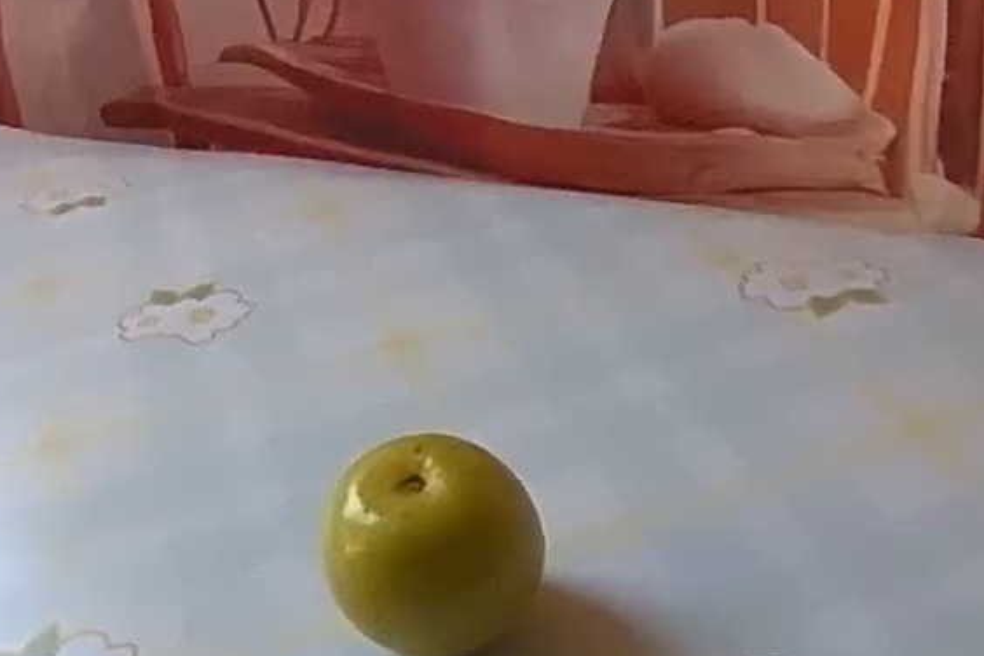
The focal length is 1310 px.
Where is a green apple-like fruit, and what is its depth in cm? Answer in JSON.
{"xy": [431, 534], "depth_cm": 25.9}
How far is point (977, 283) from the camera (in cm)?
39.1
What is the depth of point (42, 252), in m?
0.466
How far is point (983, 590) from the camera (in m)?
0.282
